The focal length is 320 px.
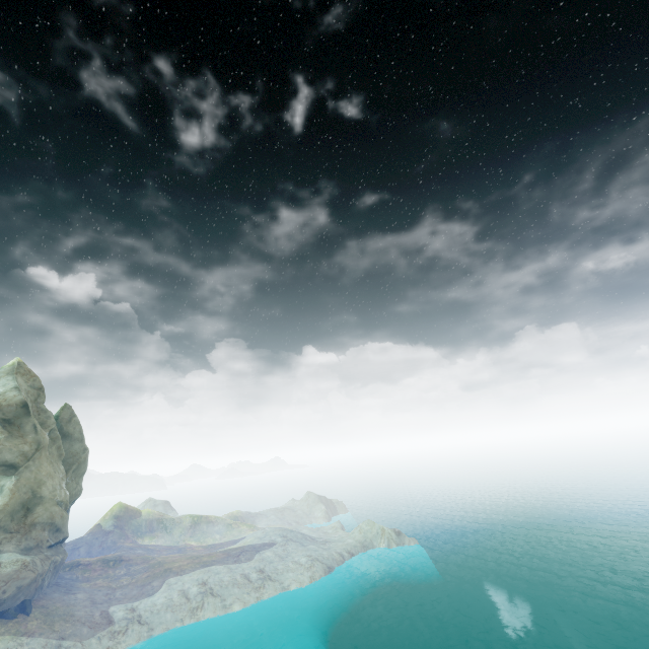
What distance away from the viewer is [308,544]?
5397 centimetres

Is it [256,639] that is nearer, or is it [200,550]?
[256,639]

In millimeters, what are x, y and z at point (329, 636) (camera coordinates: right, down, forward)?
(539, 36816, 38312)

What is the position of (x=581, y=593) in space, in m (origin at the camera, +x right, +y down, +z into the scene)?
(42.60, 44.62, 53.78)

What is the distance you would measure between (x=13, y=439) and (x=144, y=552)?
88.4 feet

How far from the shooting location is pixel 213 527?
217ft

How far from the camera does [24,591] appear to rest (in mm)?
32219

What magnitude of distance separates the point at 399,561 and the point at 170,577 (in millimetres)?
34820

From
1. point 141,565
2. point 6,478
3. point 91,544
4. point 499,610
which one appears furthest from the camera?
point 91,544

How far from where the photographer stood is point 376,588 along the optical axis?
165 feet

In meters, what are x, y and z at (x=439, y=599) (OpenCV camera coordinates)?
(17.15, 41.02, 48.34)

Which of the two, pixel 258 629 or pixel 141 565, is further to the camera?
pixel 141 565

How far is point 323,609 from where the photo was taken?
41.0 metres

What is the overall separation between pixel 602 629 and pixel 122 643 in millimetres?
59488

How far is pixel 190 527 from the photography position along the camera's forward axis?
64.9 meters

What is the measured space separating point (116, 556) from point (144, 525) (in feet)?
51.2

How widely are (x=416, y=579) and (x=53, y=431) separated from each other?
60386mm

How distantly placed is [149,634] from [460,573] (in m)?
61.2

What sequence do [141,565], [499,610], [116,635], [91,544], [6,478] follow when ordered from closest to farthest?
[116,635] < [6,478] < [141,565] < [499,610] < [91,544]

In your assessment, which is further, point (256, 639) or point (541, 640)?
point (541, 640)

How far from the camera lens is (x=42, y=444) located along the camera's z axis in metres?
43.6

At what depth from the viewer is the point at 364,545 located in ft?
183

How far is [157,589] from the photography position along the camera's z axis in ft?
129
